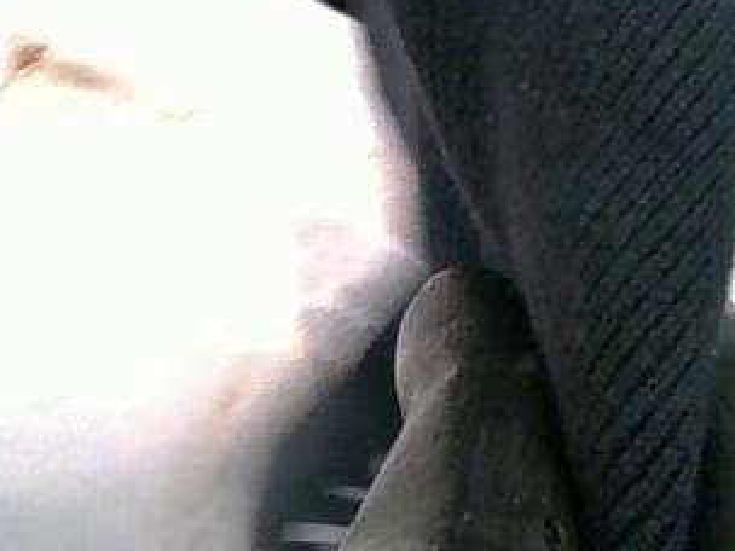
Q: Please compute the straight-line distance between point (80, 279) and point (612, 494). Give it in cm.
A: 81.1 cm.
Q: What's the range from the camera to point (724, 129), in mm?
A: 59 mm.
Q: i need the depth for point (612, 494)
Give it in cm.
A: 5.8 cm.
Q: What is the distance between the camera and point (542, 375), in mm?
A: 65 mm.
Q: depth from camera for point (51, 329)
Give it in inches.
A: 32.0 in.
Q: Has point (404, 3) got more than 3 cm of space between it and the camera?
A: Yes.
